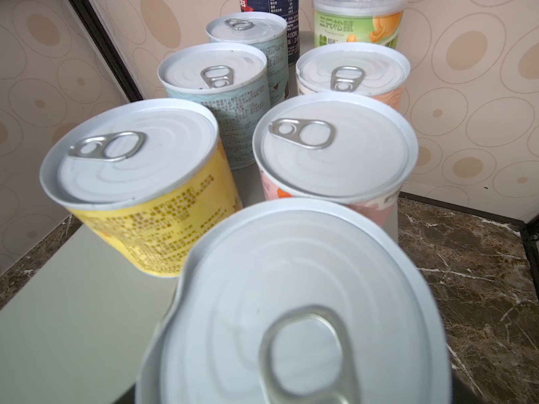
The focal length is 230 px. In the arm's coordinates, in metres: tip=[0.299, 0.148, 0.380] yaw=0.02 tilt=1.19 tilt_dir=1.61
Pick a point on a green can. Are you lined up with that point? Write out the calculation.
Green can: at (291, 297)
Spot straight below the gripper: (297, 330)
Gap right in the image ≈ 0.001 m
Gap up in the image ≈ -0.002 m
Image right, in the arm's axes = (cos(yaw), sin(yaw)) = (cos(0.02), sin(0.02)) = (1.000, 0.020)
Image up, in the arm's axes = (-sin(yaw), cos(yaw)) = (-0.020, 1.000)
Move = gap right * image right + gap up * image up = 0.001 * (1.000, 0.020) + (-0.002) * (-0.020, 1.000) = (0.001, -0.002) m
Goal = tip + move = (0.299, 0.148) + (0.001, -0.002) = (0.300, 0.146) m
Length of the move = sqrt(0.001^2 + (-0.002)^2) = 0.002 m
Lined up (within 0.02 m)? 0.002 < 0.02, so yes
